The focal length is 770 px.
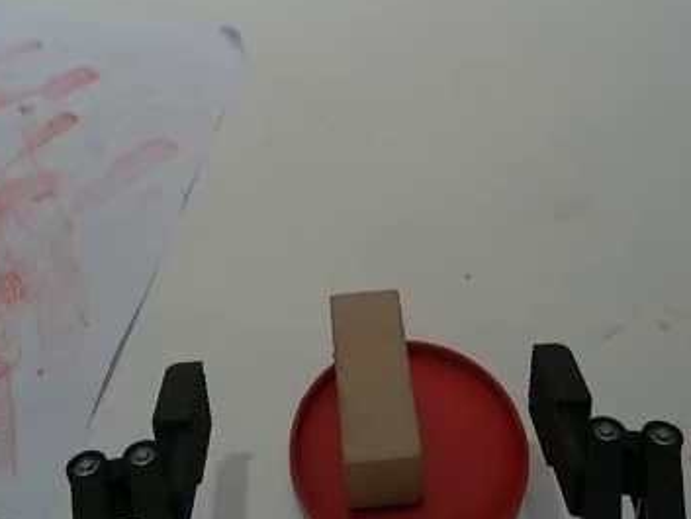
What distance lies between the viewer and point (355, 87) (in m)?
0.30

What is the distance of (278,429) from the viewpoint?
0.762 ft

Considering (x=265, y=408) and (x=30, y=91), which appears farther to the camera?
(x=30, y=91)

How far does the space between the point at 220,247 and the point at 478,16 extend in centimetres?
15.8

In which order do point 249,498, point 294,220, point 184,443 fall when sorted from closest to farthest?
point 184,443, point 249,498, point 294,220

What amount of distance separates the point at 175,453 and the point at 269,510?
7.1 centimetres

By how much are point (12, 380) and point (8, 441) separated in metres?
0.02

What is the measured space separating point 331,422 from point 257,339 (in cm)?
4.1

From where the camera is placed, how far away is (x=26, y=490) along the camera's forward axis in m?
0.22

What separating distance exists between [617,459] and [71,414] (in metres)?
0.16

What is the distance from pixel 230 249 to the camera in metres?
0.26

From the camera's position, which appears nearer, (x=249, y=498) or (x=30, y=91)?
(x=249, y=498)

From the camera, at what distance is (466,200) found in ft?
0.91

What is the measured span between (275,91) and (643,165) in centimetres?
14.5

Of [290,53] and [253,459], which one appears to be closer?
[253,459]

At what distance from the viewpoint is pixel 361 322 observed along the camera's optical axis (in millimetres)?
211

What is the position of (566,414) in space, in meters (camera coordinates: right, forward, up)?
(0.046, 0.162, -0.032)

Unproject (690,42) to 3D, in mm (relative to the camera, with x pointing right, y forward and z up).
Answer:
(151, 325, 95)

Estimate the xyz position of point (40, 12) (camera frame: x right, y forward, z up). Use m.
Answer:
(-0.132, 0.322, 0.106)

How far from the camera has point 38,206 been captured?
27.1 cm

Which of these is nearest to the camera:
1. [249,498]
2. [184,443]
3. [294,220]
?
[184,443]

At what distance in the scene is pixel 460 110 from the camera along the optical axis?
0.983ft

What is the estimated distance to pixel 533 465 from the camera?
22.2cm
